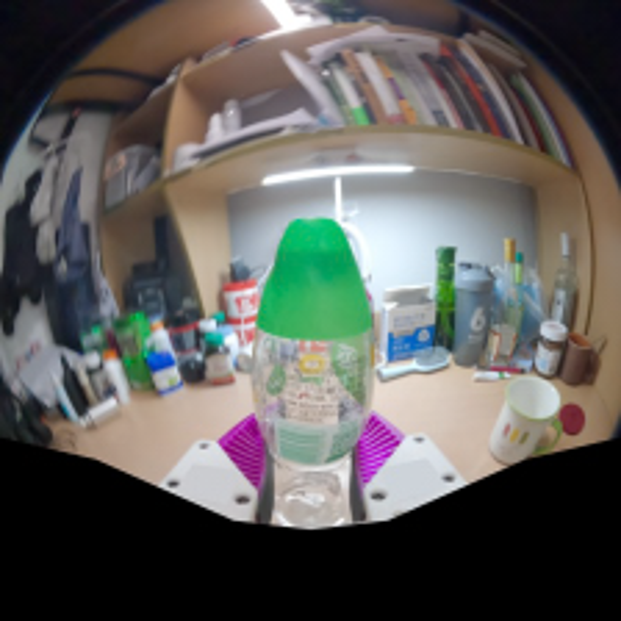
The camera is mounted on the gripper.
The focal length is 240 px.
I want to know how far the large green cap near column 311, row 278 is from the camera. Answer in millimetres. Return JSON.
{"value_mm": 83}
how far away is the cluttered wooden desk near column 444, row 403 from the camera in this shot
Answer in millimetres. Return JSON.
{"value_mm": 345}
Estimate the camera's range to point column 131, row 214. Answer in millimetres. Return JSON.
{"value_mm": 588}
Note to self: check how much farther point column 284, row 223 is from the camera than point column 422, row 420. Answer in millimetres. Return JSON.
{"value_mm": 427}
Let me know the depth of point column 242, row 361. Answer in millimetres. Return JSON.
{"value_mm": 518}
